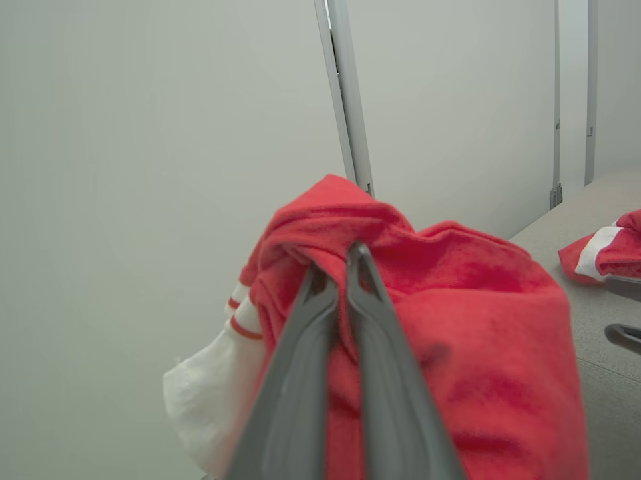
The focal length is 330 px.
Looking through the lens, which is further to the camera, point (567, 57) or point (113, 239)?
point (567, 57)

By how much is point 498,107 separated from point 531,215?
528 millimetres

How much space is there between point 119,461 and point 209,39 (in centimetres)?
71.6

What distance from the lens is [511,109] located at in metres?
1.061

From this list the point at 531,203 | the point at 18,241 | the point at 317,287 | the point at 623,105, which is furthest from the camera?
the point at 531,203

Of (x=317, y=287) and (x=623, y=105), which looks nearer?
(x=317, y=287)

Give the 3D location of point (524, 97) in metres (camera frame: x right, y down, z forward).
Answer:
(0.743, -0.524, 1.096)

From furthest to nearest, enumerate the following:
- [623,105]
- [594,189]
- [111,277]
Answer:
[623,105], [594,189], [111,277]

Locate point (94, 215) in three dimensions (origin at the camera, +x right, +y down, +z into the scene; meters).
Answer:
(-0.324, -0.036, 0.488)

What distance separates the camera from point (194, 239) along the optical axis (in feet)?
1.879

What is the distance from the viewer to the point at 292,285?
0.105 meters

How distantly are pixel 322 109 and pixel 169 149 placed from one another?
0.306 m

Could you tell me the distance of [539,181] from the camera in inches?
50.57

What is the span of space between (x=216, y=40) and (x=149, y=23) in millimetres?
97

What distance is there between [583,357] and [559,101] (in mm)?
1263

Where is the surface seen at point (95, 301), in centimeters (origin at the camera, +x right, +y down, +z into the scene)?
(-33.3, 9.1, 50.9)

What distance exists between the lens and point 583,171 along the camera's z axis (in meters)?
1.212

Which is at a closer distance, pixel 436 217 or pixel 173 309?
pixel 173 309

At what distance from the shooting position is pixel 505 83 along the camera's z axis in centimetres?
101.4

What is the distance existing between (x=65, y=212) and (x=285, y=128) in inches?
14.60

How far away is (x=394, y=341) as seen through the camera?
0.222 feet

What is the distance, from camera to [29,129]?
43.1cm

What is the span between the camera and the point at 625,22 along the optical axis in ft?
2.975
